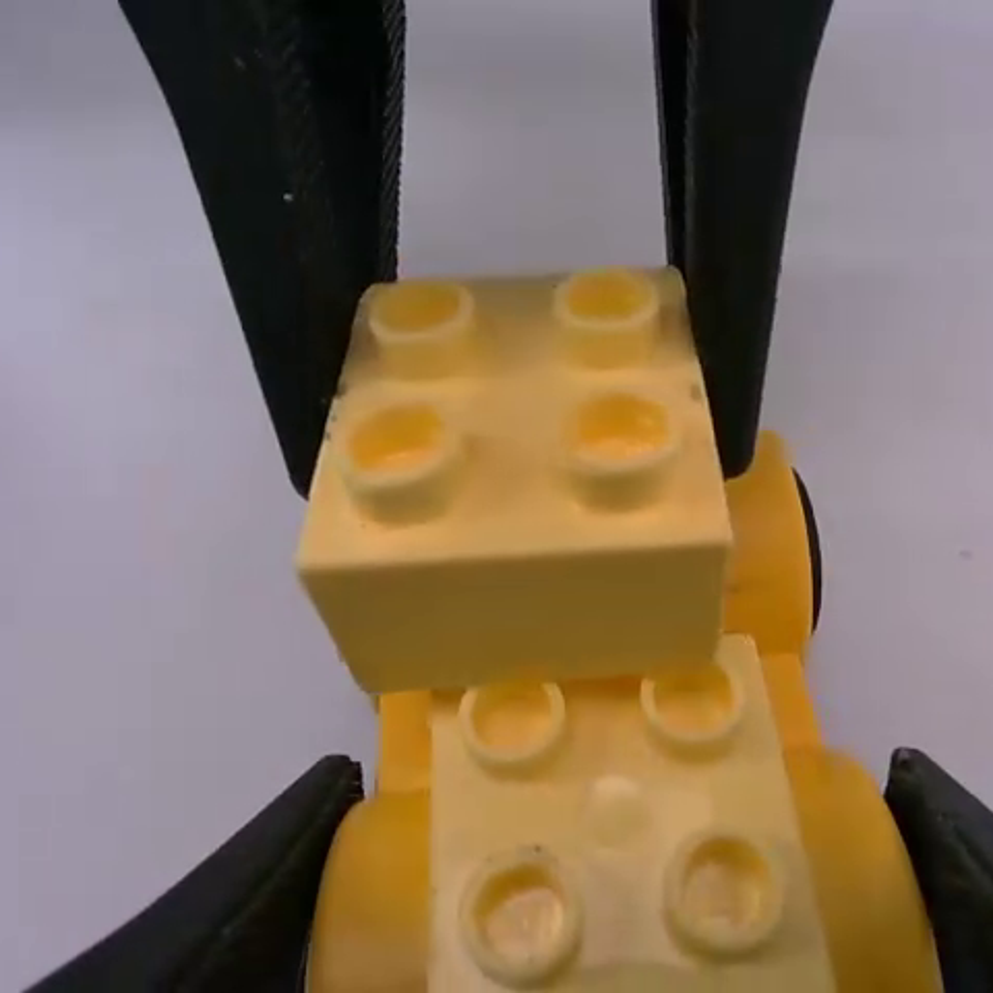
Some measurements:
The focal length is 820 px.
<question>For the hand to aim right at the brick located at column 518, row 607, up or down according to its camera? Format: JSON</question>
<answer>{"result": "up"}</answer>
